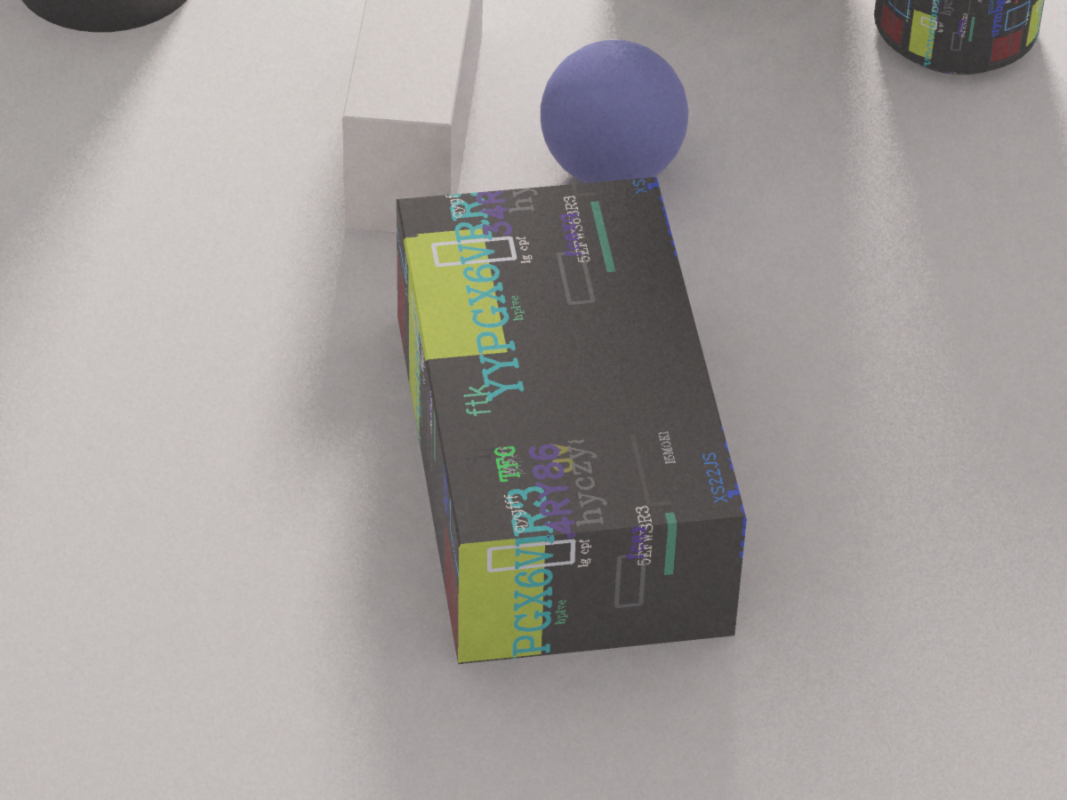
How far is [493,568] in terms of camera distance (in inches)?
42.06

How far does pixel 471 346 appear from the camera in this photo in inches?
44.14

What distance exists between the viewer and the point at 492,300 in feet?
3.730

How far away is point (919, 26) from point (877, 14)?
30 mm

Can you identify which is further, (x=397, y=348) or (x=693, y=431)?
(x=397, y=348)

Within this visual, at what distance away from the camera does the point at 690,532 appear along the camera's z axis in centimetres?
107.0

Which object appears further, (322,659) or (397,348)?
(397,348)

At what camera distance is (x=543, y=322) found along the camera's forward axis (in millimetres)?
1130

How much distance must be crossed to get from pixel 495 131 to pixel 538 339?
18.7cm

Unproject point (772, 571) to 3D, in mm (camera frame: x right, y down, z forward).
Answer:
(82, 59, 1134)

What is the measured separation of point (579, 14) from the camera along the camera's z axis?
1340 millimetres

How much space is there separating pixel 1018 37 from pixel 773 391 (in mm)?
210

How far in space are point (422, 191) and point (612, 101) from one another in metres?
0.078

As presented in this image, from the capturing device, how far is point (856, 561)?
3.733 feet

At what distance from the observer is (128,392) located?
46.71 inches

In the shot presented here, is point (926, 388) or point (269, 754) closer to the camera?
point (269, 754)

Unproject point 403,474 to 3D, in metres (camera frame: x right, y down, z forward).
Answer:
(-0.046, 0.026, 1.162)
